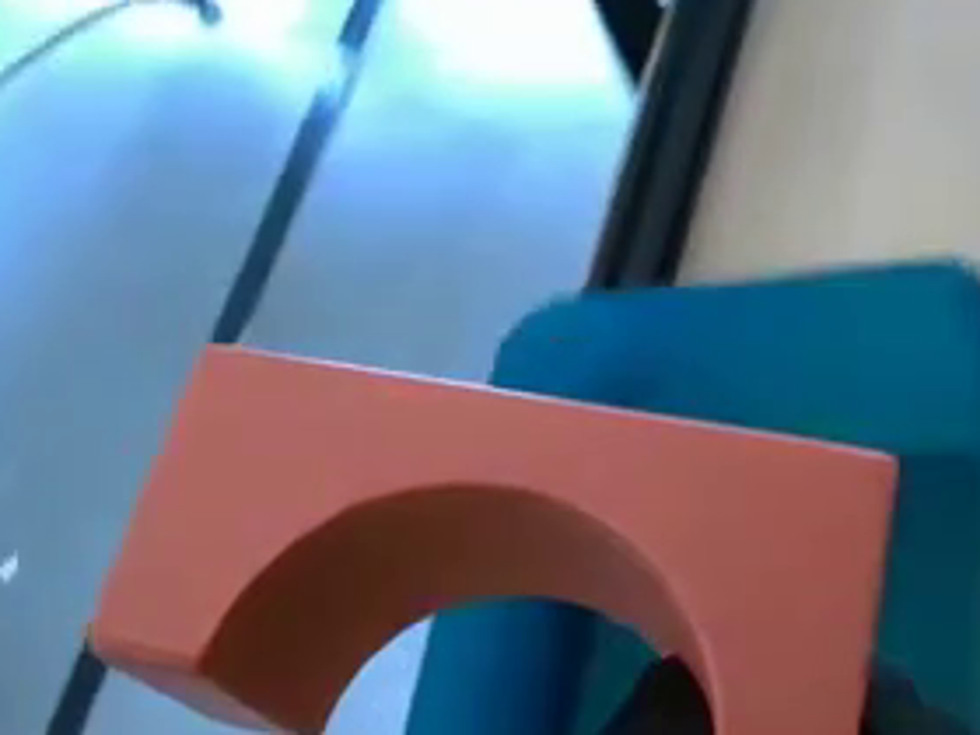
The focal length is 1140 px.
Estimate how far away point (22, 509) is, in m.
1.904
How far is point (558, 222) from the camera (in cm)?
169.8
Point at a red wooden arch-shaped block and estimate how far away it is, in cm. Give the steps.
Pixel: (365, 495)
Opposite edges: (131, 525), (869, 648)
Apparent span = sqrt((869 - 131)^2 + (648 - 525)^2) = 748 px
True span ≈ 6.1 cm
Distance = focal length * true span / apparent span = 1140 * 6.1 / 748 = 9.3 cm
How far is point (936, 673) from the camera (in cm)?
27.3
